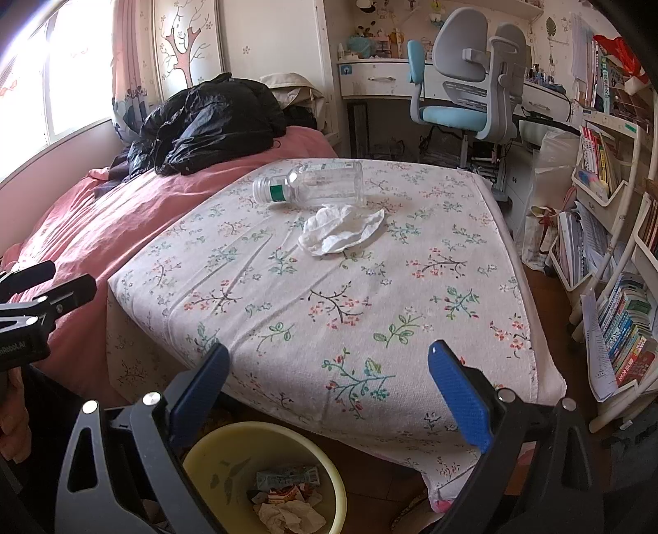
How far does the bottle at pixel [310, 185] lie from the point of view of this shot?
Roughly 314 millimetres from the viewpoint.
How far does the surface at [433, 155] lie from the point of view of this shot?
Roughly 1317 millimetres from the viewpoint.
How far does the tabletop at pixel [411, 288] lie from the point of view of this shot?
Roughly 207 millimetres from the viewpoint.
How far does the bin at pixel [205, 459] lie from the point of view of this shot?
Roughly 254 millimetres from the viewpoint.
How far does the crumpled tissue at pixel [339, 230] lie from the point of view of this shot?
Roughly 280 millimetres from the viewpoint.
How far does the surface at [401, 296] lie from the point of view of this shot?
Roughly 200 millimetres from the viewpoint.
